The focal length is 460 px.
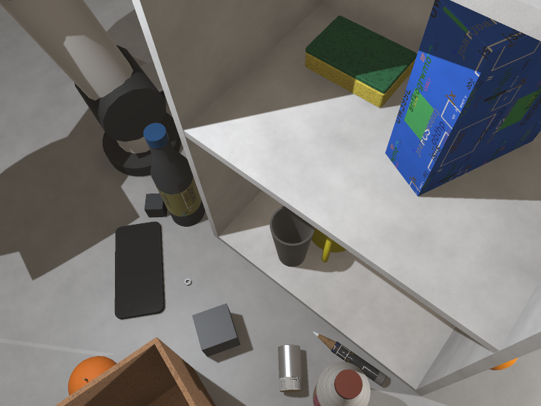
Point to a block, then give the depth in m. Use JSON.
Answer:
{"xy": [155, 206], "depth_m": 0.786}

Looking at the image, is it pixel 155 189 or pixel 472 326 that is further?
pixel 155 189

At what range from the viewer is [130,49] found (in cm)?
100.7

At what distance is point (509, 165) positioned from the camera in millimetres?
481

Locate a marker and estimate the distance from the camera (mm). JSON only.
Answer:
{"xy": [353, 359], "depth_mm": 670}

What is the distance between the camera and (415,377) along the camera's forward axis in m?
0.661

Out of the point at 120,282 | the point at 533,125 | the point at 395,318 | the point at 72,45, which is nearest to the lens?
the point at 533,125

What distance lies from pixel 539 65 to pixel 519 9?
0.668ft

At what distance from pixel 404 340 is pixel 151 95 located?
0.536 metres

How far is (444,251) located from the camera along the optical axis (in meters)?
0.439

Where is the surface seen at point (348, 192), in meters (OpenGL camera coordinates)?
(0.080, 0.011, -0.473)

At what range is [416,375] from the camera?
662mm

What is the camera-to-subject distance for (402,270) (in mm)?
432

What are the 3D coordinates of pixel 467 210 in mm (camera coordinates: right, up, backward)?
(196, -7, -459)

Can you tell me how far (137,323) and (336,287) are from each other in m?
0.317

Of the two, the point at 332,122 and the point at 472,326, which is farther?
the point at 332,122

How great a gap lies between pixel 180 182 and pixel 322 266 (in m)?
0.262

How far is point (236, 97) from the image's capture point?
1.762ft

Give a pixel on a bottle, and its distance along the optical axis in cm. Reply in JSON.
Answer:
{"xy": [341, 386], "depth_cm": 50.4}

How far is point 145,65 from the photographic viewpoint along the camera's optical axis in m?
0.935
